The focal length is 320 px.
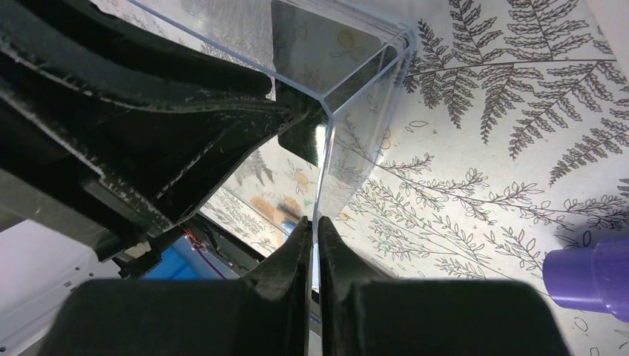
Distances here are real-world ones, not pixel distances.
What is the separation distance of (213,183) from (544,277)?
15.2 centimetres

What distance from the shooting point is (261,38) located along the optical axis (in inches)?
7.02

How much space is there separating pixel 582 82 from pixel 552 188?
0.046 m

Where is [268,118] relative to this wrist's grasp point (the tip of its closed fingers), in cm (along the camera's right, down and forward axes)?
(-2.2, -4.8, 0.0)

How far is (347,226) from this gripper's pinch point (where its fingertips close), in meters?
0.105

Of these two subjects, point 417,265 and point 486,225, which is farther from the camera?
point 417,265

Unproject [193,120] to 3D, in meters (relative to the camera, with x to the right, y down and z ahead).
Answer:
(-0.049, -0.024, 0.125)

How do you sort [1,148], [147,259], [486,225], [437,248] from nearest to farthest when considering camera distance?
[1,148], [486,225], [437,248], [147,259]

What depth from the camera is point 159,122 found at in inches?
4.59

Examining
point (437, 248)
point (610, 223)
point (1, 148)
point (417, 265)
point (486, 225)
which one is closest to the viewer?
point (1, 148)

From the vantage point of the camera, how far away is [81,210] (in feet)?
0.344

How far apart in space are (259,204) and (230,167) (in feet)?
0.570

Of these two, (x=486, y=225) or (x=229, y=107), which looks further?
(x=486, y=225)

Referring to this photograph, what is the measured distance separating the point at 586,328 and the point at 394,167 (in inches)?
5.15

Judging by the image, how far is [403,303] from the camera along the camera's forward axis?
0.032m

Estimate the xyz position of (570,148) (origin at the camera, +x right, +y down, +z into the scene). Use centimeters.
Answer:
(9.4, -1.2, 11.8)

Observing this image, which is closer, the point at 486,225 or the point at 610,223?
the point at 610,223

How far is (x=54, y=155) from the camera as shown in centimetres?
9.3

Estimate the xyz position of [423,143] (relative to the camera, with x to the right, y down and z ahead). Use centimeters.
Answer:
(5.2, -1.9, 15.8)

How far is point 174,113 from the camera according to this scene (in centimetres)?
10.7

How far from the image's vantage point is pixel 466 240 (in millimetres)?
181

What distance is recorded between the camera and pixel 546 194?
0.443 ft

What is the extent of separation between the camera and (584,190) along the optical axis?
12.5cm

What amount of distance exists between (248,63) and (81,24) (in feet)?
0.323

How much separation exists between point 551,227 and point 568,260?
0.019m

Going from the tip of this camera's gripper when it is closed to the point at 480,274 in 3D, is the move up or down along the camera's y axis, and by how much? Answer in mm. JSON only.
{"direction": "down", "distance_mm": 38}

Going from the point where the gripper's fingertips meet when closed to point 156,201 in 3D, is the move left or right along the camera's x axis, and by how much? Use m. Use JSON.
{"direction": "left", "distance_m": 0.064}
